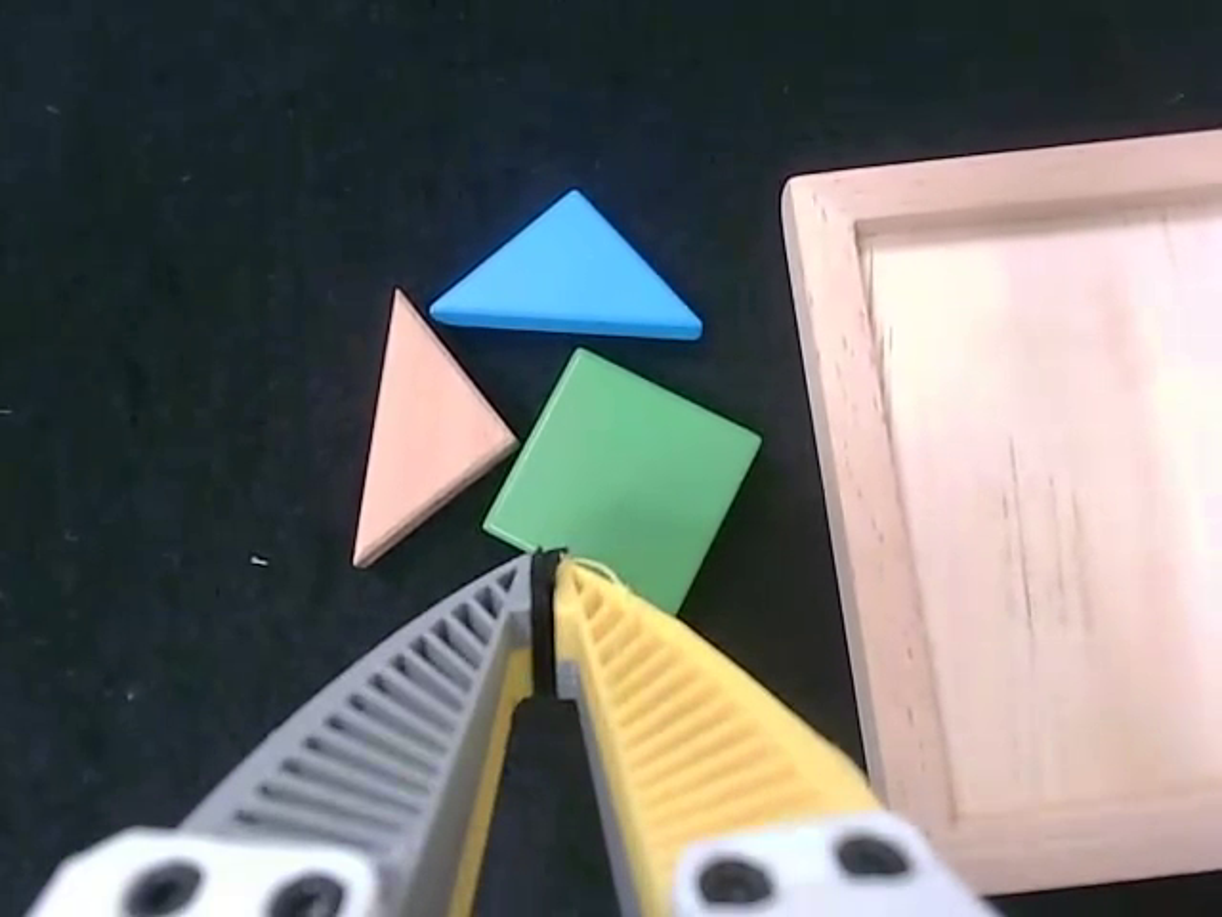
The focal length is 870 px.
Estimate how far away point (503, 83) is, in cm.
16.4
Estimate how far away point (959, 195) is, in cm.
15.2
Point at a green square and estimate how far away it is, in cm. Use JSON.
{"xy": [629, 480], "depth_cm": 14.3}
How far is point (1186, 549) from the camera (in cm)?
14.4
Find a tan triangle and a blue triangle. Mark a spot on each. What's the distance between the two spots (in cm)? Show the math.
Tan triangle: pixel (422, 430), depth ≈ 14.7 cm
Blue triangle: pixel (568, 277), depth ≈ 15.1 cm
Difference in the image plane ≈ 3.6 cm
Depth difference = 15.1 − 14.7 = 0.4 cm
Straight-line distance = √(difference in the image plane² + depth difference²) = √(3.6² + 0.4²) = 3.6 cm
